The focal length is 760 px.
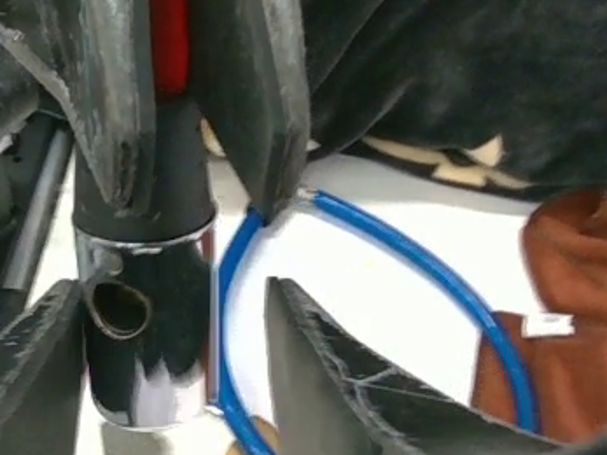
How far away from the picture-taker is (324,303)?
18.18 inches

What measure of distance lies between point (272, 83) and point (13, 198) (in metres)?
0.417

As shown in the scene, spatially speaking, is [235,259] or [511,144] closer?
[235,259]

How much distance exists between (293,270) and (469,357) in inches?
4.45

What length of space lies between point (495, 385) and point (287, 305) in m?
0.337

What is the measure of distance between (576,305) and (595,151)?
9.6 cm

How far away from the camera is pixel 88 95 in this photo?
0.096m

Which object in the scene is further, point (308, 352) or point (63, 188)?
point (63, 188)

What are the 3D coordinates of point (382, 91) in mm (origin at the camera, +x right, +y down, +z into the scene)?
(46, -82, 467)

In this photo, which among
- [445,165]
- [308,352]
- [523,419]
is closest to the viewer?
[308,352]

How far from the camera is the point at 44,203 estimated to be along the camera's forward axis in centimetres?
47.5

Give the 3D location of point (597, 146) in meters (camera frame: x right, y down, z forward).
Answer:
(0.175, -0.050, 0.490)

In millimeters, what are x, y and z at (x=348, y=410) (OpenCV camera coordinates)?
(5, 20, 85)

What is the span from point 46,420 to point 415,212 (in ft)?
1.440

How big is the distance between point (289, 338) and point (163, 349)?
26 mm

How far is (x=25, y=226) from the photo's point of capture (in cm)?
45.7

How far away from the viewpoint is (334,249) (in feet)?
1.604

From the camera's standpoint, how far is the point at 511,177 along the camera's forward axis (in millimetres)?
514

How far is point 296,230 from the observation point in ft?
1.623

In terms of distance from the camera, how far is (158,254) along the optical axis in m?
0.119

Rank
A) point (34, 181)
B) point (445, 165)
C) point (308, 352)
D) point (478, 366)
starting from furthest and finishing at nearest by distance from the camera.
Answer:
1. point (445, 165)
2. point (34, 181)
3. point (478, 366)
4. point (308, 352)

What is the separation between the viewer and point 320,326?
0.116m

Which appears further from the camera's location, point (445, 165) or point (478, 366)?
point (445, 165)
